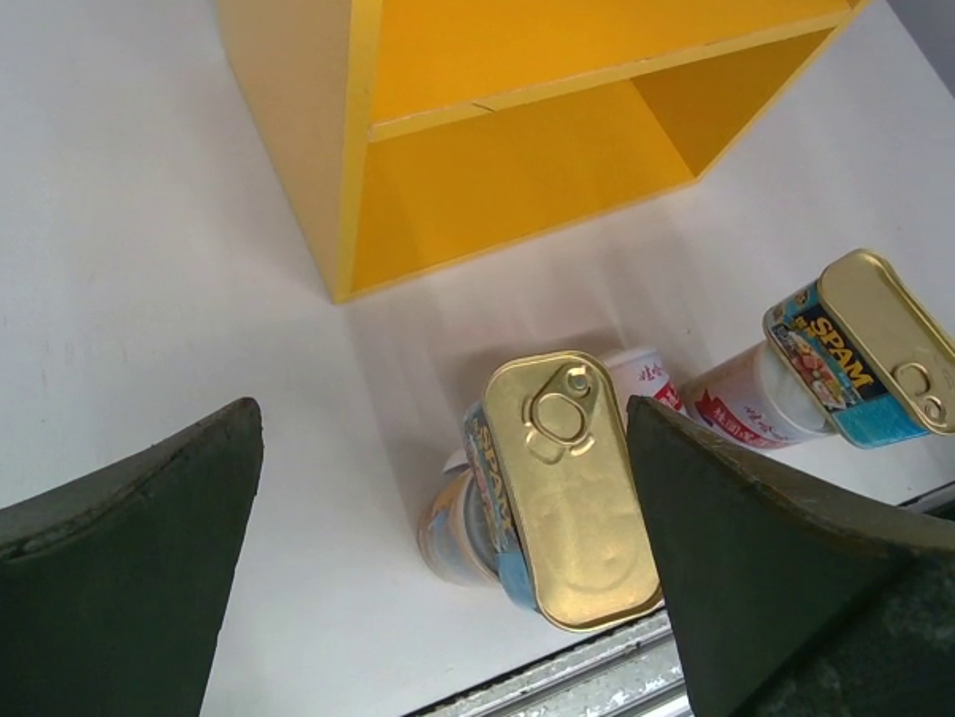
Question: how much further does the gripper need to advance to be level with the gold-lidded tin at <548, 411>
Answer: 5.0 cm

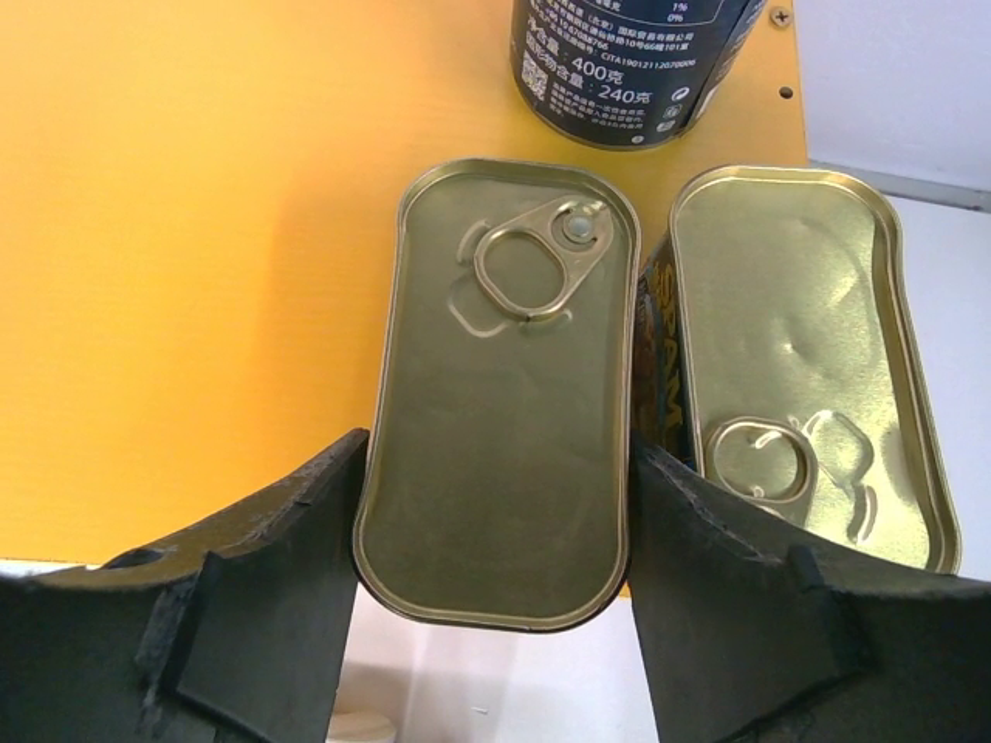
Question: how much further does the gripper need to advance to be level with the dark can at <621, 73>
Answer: 8.9 cm

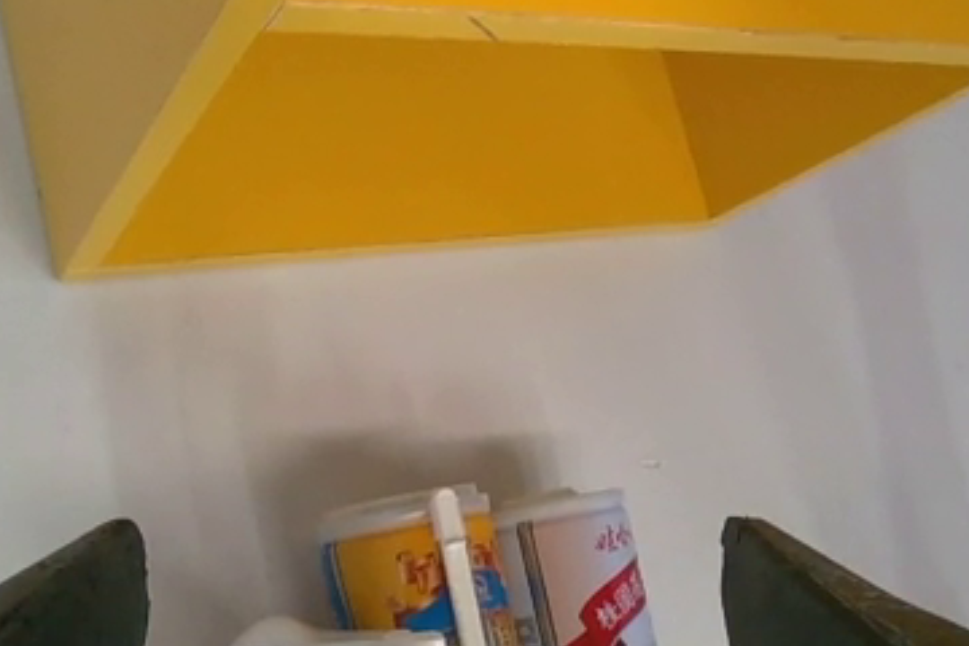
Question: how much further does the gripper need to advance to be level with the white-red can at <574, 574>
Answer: 12.7 cm

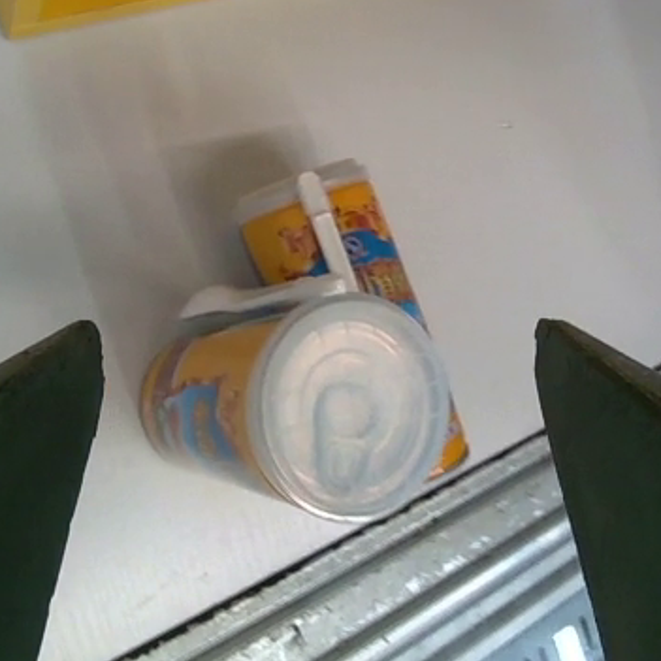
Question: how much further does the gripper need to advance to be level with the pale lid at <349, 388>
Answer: 2.5 cm

